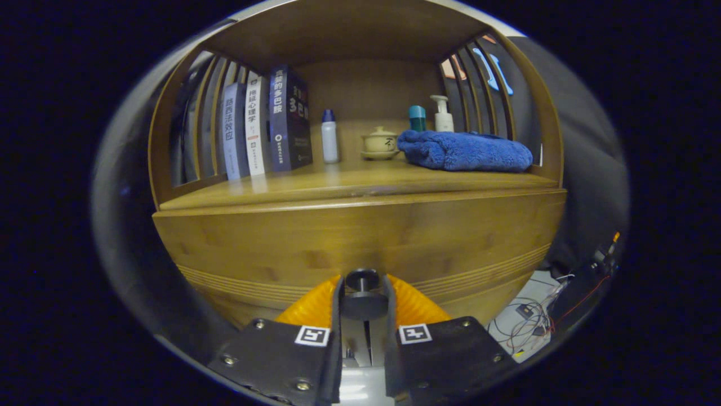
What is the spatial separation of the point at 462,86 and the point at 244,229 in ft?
1.685

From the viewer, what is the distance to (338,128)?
1.374ft

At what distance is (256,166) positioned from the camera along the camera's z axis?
299 mm

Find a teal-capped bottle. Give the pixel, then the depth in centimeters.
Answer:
(417, 118), 33.4 centimeters

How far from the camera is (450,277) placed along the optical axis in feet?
0.495

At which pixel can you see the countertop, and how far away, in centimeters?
(349, 183), 14.0 centimeters

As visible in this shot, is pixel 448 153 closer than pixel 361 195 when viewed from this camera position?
No

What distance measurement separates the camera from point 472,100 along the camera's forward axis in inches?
11.27

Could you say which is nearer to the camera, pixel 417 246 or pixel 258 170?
pixel 417 246

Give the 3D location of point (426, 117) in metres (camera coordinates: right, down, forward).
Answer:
(0.165, -0.286, 0.412)

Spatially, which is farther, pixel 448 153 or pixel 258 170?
pixel 258 170

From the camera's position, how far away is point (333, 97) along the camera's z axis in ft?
1.264

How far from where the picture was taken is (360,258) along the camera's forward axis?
13.8 centimetres

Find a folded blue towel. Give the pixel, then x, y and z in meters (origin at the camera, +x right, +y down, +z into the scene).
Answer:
(464, 150), at (0.109, -0.075, 0.170)

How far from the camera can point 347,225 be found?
0.419 ft

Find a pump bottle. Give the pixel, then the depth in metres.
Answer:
[443,114], 0.339 metres

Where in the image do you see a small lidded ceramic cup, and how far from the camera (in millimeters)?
(379,142), 336 millimeters

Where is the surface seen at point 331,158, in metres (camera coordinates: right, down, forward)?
(-0.068, -0.123, 0.364)

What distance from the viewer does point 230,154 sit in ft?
0.881

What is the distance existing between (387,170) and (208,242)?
0.692 feet

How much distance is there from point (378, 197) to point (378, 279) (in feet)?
0.249

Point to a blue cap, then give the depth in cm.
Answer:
(328, 116), 33.5 cm

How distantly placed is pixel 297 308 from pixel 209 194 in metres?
0.181
